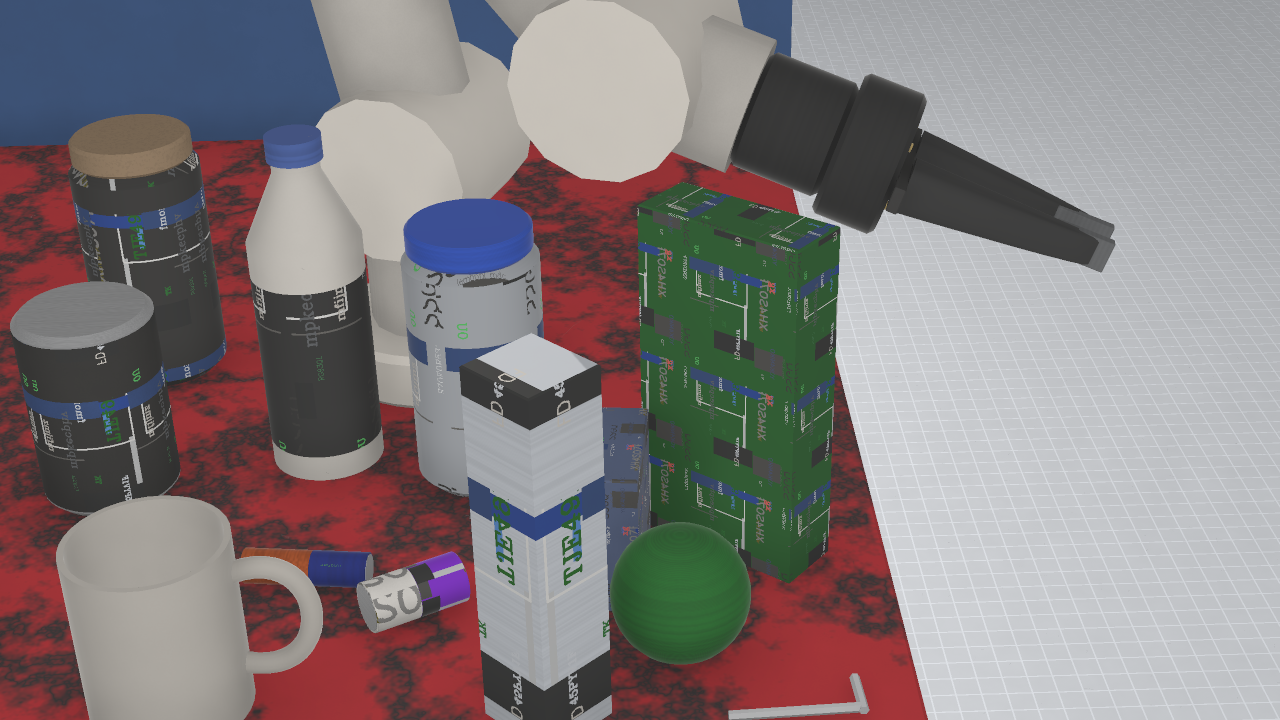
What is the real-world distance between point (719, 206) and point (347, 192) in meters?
0.260

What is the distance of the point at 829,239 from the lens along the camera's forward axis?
83.3cm

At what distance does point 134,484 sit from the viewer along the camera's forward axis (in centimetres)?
96.3

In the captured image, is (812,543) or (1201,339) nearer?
(812,543)

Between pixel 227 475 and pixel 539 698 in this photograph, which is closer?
pixel 539 698

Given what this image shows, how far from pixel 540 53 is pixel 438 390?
185mm

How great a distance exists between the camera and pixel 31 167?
4.643 ft

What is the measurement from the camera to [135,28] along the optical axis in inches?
55.60

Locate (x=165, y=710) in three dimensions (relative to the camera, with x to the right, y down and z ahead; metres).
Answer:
(-0.209, 0.154, 0.785)

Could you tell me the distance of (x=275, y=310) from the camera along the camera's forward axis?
0.950 m

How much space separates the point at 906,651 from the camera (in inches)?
33.57

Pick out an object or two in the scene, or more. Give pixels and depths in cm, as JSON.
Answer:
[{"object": "jar", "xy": [151, 230], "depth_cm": 104.2}, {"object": "hex key", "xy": [808, 709], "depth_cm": 81.0}]

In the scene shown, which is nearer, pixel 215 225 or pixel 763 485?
pixel 763 485

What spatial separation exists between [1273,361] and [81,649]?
2.228 m

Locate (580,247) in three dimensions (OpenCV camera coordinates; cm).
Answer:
(-4.2, -8.0, 126.3)

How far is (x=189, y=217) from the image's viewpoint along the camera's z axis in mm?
1056

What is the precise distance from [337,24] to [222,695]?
0.387 metres

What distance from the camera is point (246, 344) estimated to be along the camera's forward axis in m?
1.143
